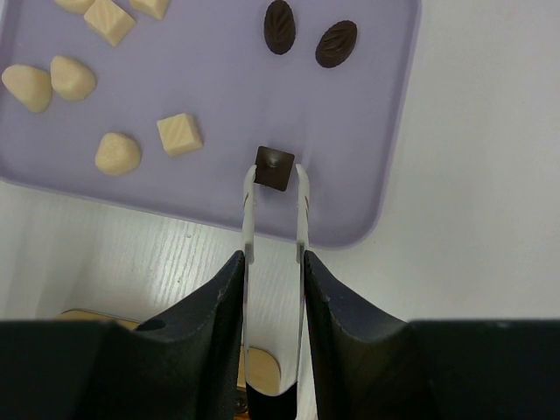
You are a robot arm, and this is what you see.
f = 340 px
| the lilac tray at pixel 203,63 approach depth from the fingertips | 17.9cm. |
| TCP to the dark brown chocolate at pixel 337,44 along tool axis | 17.1cm. |
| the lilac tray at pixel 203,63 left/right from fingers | Left: 5.5cm. |
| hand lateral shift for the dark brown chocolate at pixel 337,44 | Right: 4.6cm. |
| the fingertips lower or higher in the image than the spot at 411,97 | Lower. |
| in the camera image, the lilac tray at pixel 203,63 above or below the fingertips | Above. |
